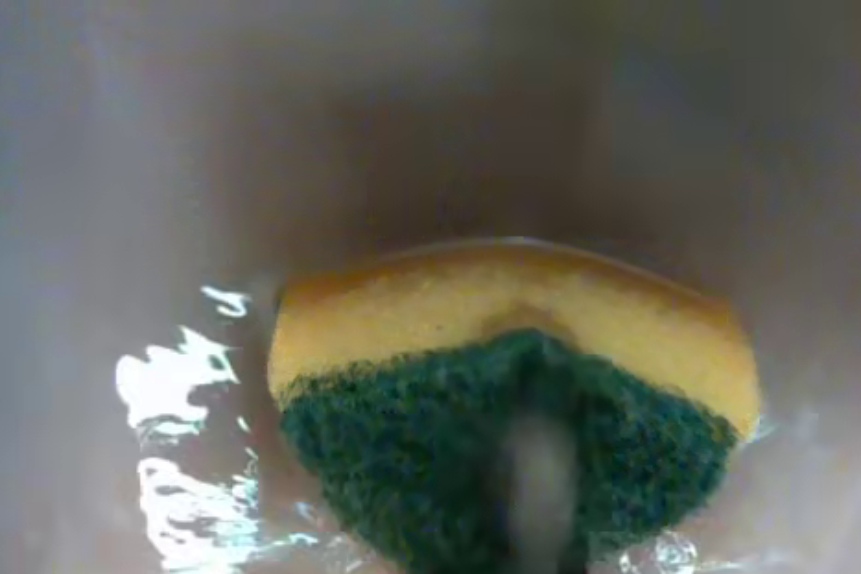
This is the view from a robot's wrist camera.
* **fingertip-to-sponge @ x=513, y=397 lateral offset (inches):** 0.1 right
